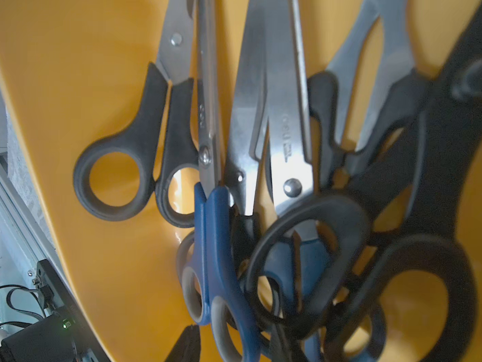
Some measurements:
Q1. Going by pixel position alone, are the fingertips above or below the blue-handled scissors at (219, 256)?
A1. Below.

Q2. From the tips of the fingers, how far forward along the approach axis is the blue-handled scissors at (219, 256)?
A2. About 0.013 m.

